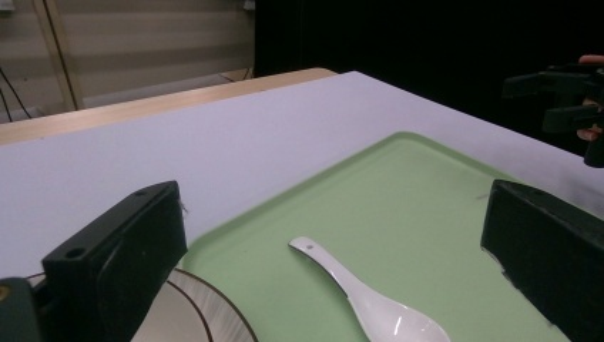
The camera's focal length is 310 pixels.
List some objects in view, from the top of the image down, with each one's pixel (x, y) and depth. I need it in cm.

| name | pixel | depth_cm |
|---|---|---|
| green tray | [405, 213] | 31.7 |
| white spoon | [382, 319] | 20.4 |

